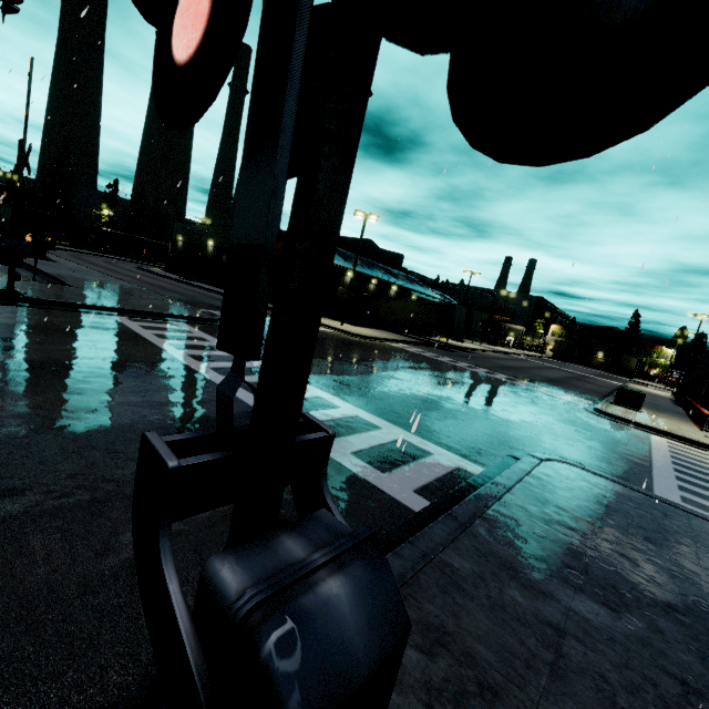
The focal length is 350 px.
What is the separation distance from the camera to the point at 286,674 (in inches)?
34.9

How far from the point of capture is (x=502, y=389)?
18.8 m

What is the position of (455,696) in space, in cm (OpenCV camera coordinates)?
(72, 244, 253)

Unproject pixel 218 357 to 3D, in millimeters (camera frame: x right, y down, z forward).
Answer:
(-4447, 91, 11617)

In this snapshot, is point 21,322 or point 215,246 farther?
point 215,246

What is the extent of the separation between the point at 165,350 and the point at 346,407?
5.97 m

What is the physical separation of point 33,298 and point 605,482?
1822cm

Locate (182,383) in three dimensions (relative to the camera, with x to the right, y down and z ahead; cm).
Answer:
(-406, 69, 835)

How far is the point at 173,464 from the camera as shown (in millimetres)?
1085

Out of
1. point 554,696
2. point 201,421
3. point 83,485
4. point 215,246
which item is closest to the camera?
point 554,696

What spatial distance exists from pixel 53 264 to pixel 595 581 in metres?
35.4

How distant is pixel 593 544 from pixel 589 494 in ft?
6.78

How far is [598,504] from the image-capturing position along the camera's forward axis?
6.37m

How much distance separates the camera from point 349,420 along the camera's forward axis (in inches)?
336

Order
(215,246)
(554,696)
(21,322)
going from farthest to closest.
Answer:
(215,246) → (21,322) → (554,696)

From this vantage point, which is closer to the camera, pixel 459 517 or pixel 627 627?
pixel 627 627

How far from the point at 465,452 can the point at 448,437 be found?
85cm

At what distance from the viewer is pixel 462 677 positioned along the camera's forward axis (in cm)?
267

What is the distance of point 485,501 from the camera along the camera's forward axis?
546cm

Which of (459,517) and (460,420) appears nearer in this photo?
(459,517)

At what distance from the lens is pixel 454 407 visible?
12344 mm

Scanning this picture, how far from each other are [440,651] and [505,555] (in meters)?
1.83

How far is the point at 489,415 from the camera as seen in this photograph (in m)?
12.2
